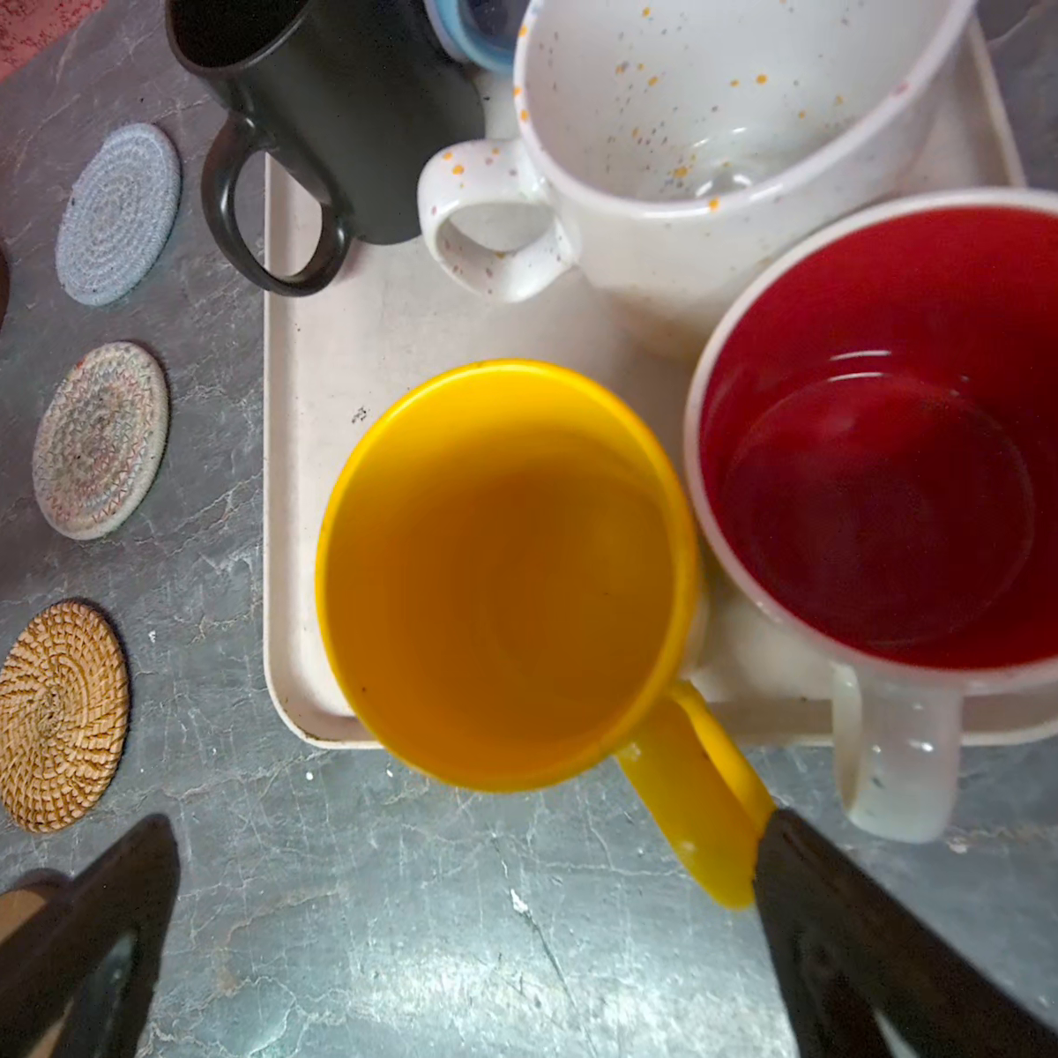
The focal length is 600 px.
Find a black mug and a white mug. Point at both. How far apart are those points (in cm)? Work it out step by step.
Black mug: pixel (342, 93), depth ≈ 19.5 cm
White mug: pixel (712, 126), depth ≈ 20.0 cm
Offset across the image ≈ 12.4 cm
Depth offset = 20.0 − 19.5 = 0.5 cm
Straight-line distance = √(offset across the image² + depth offset²) = √(12.4² + 0.5²) = 12.4 cm
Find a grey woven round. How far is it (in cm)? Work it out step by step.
Location: (119, 214)
Edge pixels: (78, 301), (158, 129)
Apparent span = √((158 − 78)² + (301 − 129)²) = 190 px
True span ≈ 10.8 cm
Distance from the camera = focal length × true span ÷ apparent span = 600 × 10.8 ÷ 190 = 34.1 cm
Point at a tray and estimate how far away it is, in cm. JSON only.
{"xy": [354, 343], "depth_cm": 26.9}
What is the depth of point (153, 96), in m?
0.38
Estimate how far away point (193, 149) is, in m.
0.35
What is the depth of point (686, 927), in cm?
18.0
